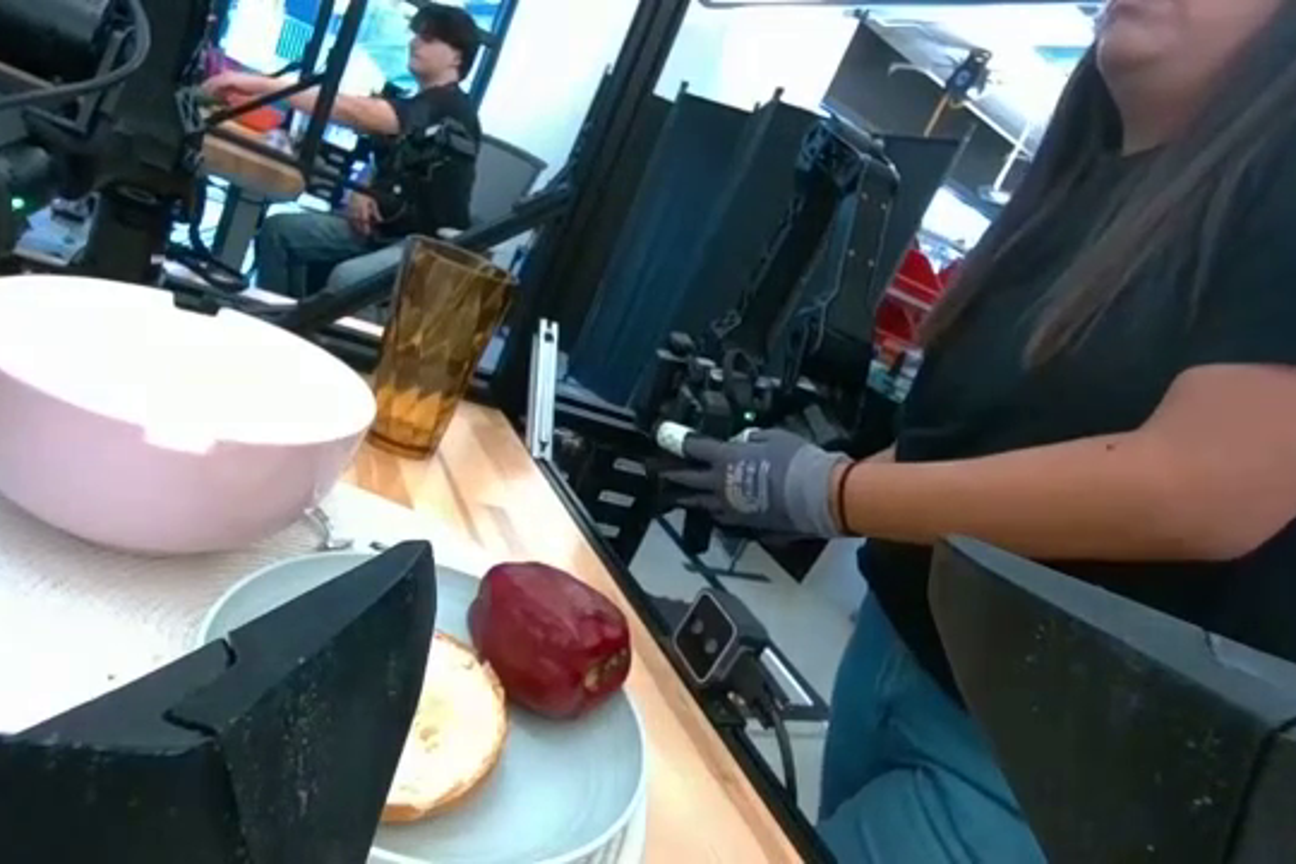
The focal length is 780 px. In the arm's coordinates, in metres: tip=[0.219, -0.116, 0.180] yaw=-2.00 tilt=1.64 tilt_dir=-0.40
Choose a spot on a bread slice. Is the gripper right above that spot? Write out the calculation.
Bread slice: at (454, 742)
Spot straight below the gripper: below the image
Gap right in the image ≈ -0.005 m
Gap up in the image ≈ 0.158 m
Image right, in the arm's axes = (cos(yaw), sin(yaw)) = (cos(-2.00), sin(-2.00)) = (-0.416, -0.909)
Image up, in the arm's axes = (-sin(yaw), cos(yaw)) = (0.909, -0.416)
Move = gap right × image right + gap up × image up = -0.005 × (-0.416, -0.909) + 0.158 × (0.909, -0.416) = (0.146, -0.061) m
Goal = tip + move = (0.219, -0.116) + (0.146, -0.061) = (0.365, -0.177) m
Length of the move = √(0.146² + (-0.061)²) = 0.158 m
Lined up (within 0.02 m)? 0.158 ≥ 0.02, so no
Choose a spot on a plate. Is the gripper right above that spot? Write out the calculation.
Plate: at (546, 814)
Spot straight below the gripper: below the image
Gap right in the image ≈ 0.042 m
Gap up in the image ≈ 0.163 m
Image right, in the arm's axes = (cos(yaw), sin(yaw)) = (cos(-2.00), sin(-2.00)) = (-0.416, -0.909)
Image up, in the arm's axes = (-sin(yaw), cos(yaw)) = (0.909, -0.416)
Move = gap right × image right + gap up × image up = 0.042 × (-0.416, -0.909) + 0.163 × (0.909, -0.416) = (0.131, -0.106) m
Goal = tip + move = (0.219, -0.116) + (0.131, -0.106) = (0.350, -0.222) m
Length of the move = √(0.131² + (-0.106)²) = 0.169 m
Lined up (within 0.02 m)? 0.169 ≥ 0.02, so no
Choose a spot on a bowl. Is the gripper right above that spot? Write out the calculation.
Bowl: at (97, 368)
Spot straight below the gripper: below the image
Gap right in the image ≈ -0.246 m
Gap up in the image ≈ 0.298 m
Image right, in the arm's axes = (cos(yaw), sin(yaw)) = (cos(-2.00), sin(-2.00)) = (-0.416, -0.909)
Image up, in the arm's axes = (-sin(yaw), cos(yaw)) = (0.909, -0.416)
Move = gap right × image right + gap up × image up = -0.246 × (-0.416, -0.909) + 0.298 × (0.909, -0.416) = (0.373, 0.100) m
Goal = tip + move = (0.219, -0.116) + (0.373, 0.100) = (0.592, -0.016) m
Length of the move = √(0.373² + 0.100²) = 0.386 m
Lined up (within 0.02 m)? 0.386 ≥ 0.02, so no
